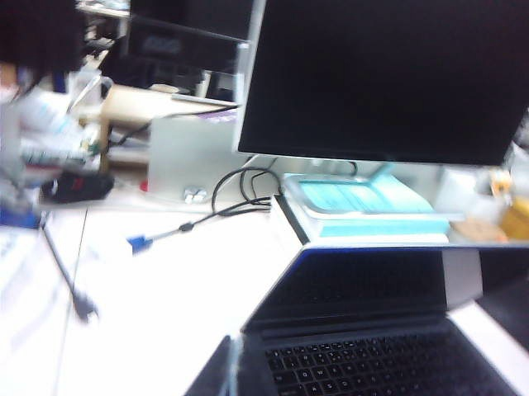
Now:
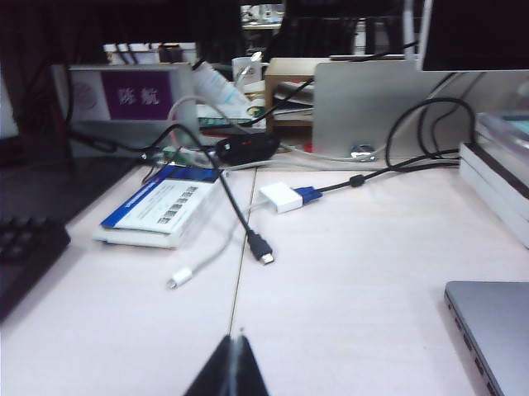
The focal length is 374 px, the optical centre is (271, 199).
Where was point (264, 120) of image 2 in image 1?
[98, 155]
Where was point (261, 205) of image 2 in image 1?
[90, 257]
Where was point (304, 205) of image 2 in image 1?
[134, 252]
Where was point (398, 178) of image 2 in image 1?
[223, 221]
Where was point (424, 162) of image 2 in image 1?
[244, 207]
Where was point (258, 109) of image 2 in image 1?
[92, 143]
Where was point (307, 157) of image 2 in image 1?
[141, 198]
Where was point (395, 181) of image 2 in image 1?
[220, 223]
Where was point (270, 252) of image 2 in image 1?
[94, 310]
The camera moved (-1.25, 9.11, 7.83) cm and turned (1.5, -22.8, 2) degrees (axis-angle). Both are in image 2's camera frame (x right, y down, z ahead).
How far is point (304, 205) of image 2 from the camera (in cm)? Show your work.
In image 1: (134, 252)
Lens distortion: small
Without the rotation = (134, 252) rotated by (-1.5, 22.8, -2) degrees = (290, 261)
Disparity in y = 261 - 205 = 56 px
Pixels from centre = 261 - 199 = 62 px
Depth = (focal length × move down - pixels from centre × move ahead) / disparity = (374 × 9.11 - 62 × 7.83) / 56 = (3407.14 - 485.46) / 56 = 2921.68 / 56 = 52.2 cm
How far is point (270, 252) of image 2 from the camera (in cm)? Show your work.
In image 1: (94, 310)
Lens distortion: small
Without the rotation = (94, 310) rotated by (-1.5, 22.8, -2) degrees = (257, 313)
Disparity in y = 313 - 252 = 61 px
Pixels from centre = 313 - 199 = 114 px
Depth = (focal length × move down - pixels from centre × move ahead) / disparity = (374 × 9.11 - 114 × 7.83) / 61 = (3407.14 - 892.62) / 61 = 2514.52 / 61 = 41.2 cm
